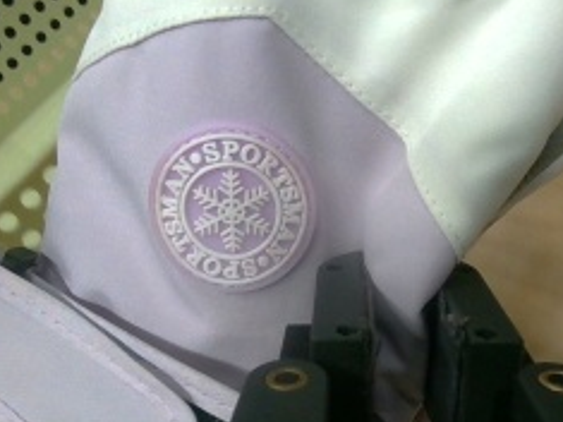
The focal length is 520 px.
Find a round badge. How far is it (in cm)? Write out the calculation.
Position in the image: (231, 188)
Edges: (154, 209), (312, 209)
Span in the image = 312 − 154 = 158 px
Real span ≈ 3.1 cm
Depth = focal length × real span ÷ span in the image = 520 × 3.1 ÷ 158 = 10.2 cm
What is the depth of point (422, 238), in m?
0.10
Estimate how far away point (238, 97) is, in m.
0.10
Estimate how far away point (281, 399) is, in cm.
6.7
